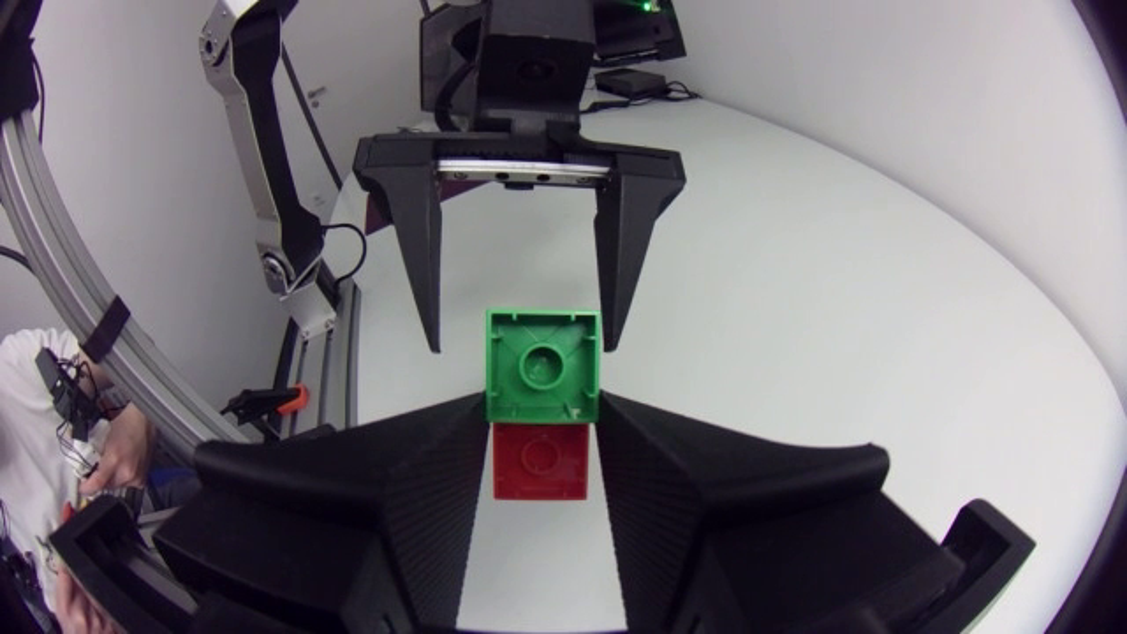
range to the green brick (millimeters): 108
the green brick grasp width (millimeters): 31
